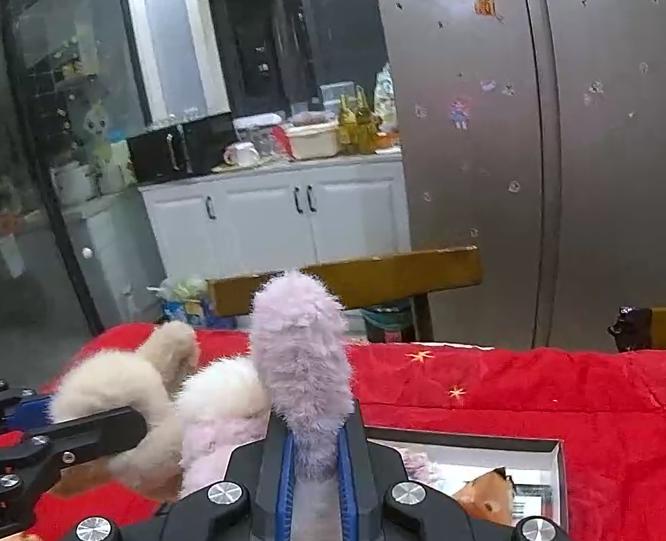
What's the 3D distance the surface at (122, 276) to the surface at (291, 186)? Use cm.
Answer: 106
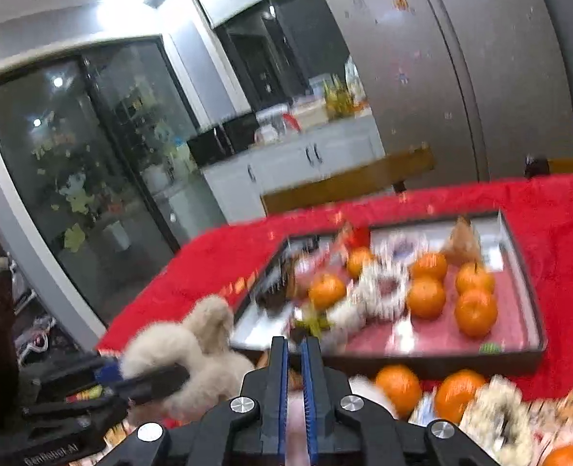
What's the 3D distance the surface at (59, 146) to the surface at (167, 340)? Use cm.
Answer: 182
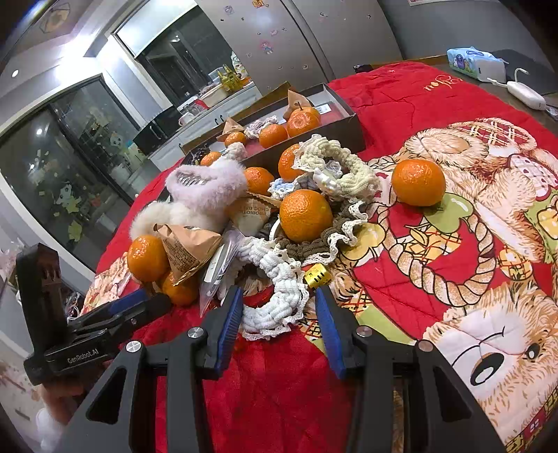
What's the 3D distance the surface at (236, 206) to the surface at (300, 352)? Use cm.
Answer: 11
